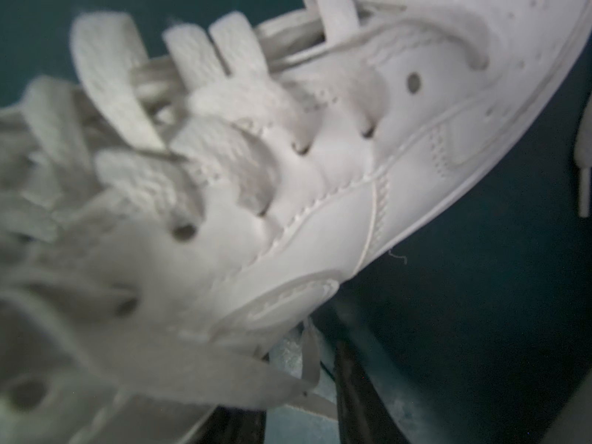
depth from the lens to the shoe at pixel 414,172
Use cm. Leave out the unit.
6.6
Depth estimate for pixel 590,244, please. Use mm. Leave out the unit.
102
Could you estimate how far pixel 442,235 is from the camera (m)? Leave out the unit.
0.118
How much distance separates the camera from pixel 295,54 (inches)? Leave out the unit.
2.3
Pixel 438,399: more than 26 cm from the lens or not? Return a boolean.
False
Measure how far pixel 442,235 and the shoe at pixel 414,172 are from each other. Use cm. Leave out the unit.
6.8
